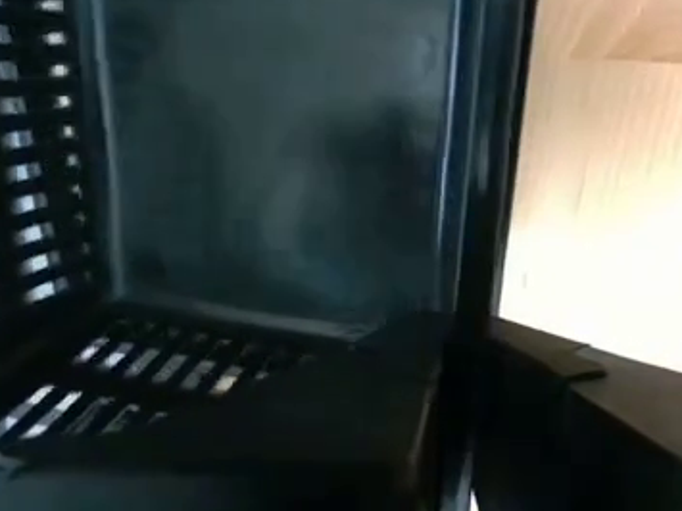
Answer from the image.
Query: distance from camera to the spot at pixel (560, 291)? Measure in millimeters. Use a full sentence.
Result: From the viewpoint of this photo, the spot at pixel (560, 291) is 184 millimeters away.
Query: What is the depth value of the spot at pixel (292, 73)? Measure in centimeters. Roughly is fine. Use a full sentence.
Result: Seen from the camera, the spot at pixel (292, 73) lies at a depth of 16 centimeters.
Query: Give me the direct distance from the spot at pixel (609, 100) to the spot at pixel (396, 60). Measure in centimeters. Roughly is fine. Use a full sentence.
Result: Between the spot at pixel (609, 100) and the spot at pixel (396, 60), the distance is 6 centimeters.
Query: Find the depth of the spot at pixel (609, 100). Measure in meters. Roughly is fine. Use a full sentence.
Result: From the lens, the spot at pixel (609, 100) is about 0.16 meters away.
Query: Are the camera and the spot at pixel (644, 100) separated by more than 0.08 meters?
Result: Yes.
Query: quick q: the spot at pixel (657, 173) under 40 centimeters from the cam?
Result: Yes.
